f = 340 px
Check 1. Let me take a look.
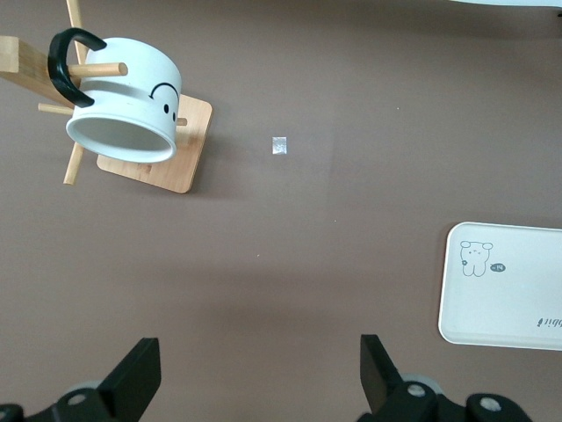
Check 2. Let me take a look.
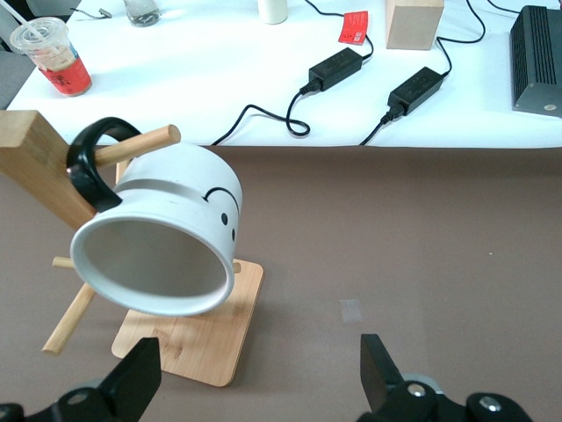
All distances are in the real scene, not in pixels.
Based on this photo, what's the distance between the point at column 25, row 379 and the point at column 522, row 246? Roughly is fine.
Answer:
~683 millimeters
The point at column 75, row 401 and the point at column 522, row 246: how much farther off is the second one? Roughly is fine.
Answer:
Something like 378 millimeters.
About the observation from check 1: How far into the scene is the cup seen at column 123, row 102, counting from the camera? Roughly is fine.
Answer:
Approximately 288 millimeters.
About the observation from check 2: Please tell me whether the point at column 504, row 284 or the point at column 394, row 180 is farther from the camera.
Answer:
The point at column 394, row 180 is more distant.
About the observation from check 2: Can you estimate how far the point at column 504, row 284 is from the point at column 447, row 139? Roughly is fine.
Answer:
The distance is about 268 millimeters.
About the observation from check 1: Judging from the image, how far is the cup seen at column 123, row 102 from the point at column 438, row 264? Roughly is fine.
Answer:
I get 554 millimeters.
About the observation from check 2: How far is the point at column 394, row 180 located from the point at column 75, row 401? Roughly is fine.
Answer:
approx 518 millimeters
